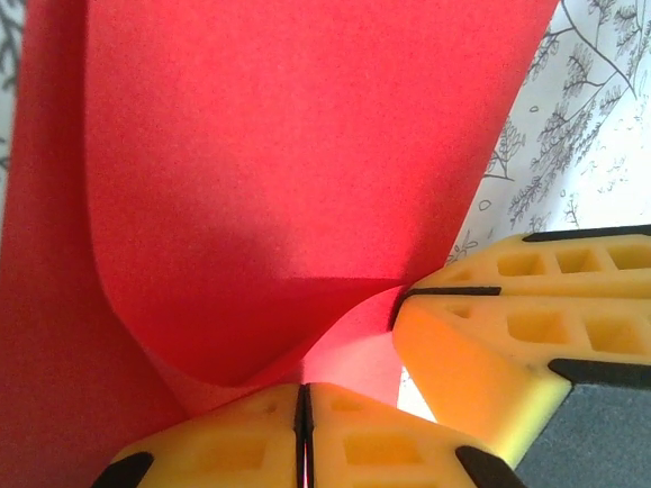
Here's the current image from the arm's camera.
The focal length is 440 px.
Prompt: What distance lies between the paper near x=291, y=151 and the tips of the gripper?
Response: 2.2 inches

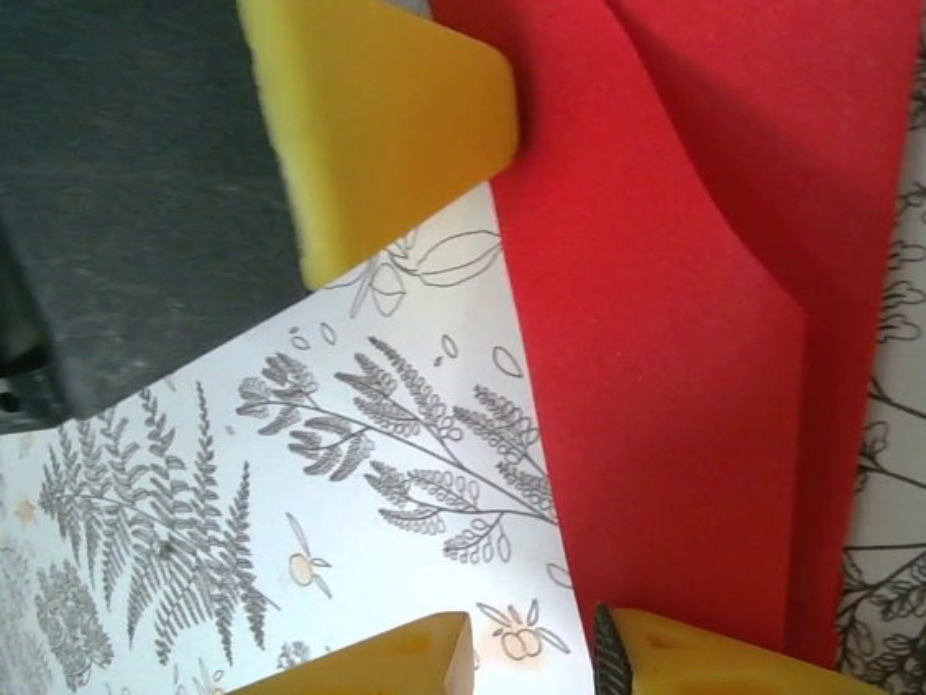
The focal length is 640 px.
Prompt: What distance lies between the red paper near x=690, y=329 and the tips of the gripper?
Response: 1.9 inches

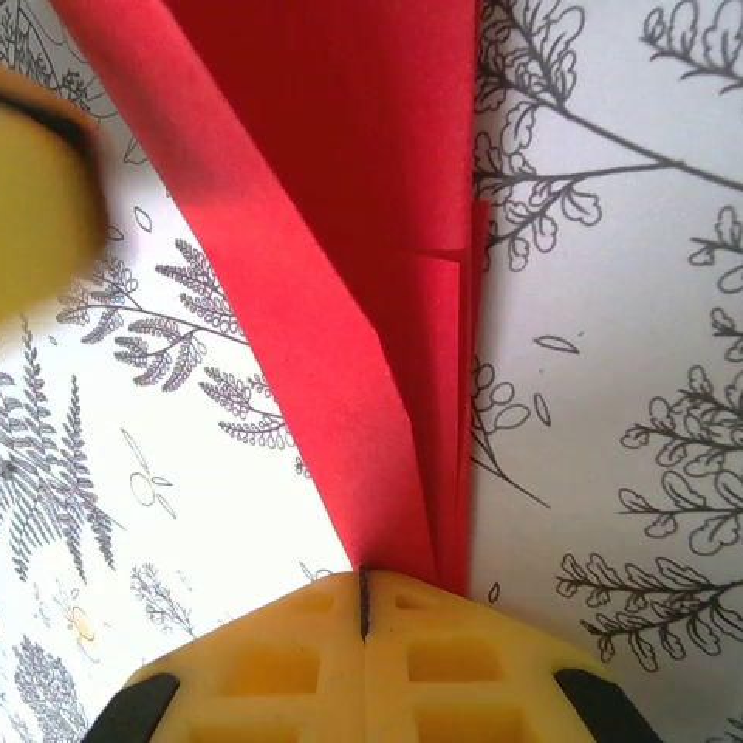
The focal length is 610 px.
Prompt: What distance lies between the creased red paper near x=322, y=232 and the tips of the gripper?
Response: 2.2 inches

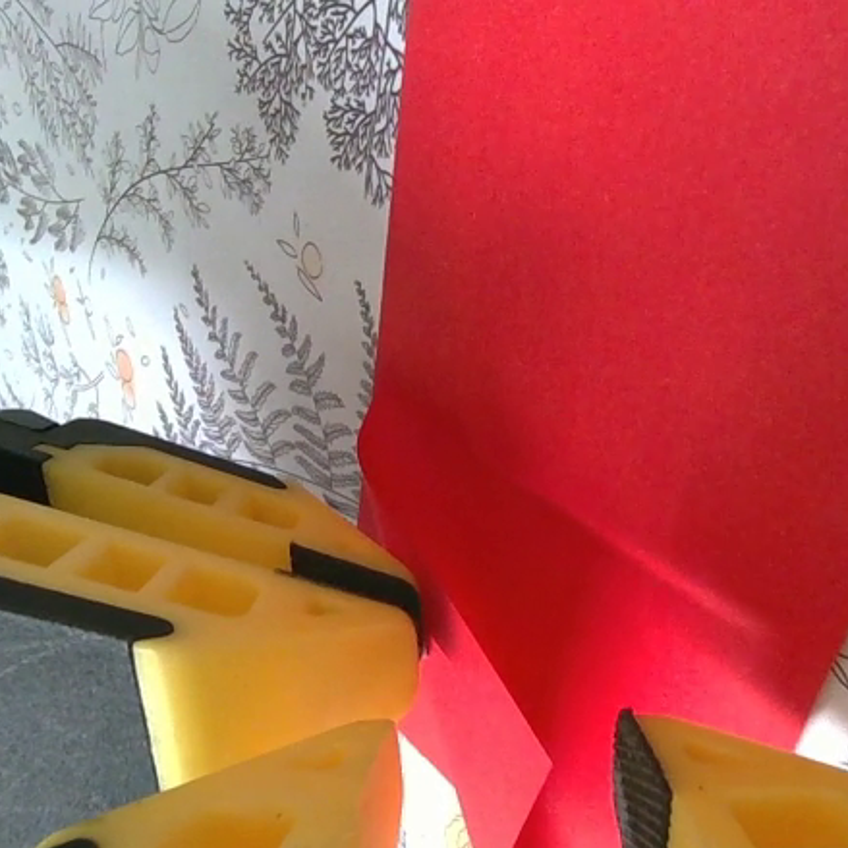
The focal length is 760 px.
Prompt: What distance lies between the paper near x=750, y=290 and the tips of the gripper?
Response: 2.5 inches

